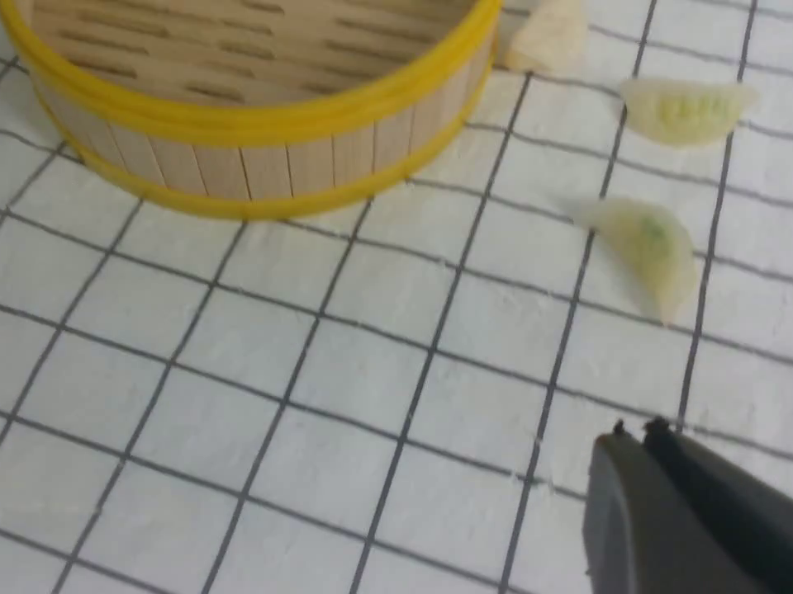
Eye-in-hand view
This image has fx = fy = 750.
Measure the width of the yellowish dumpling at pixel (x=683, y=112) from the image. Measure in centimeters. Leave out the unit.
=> 2.7
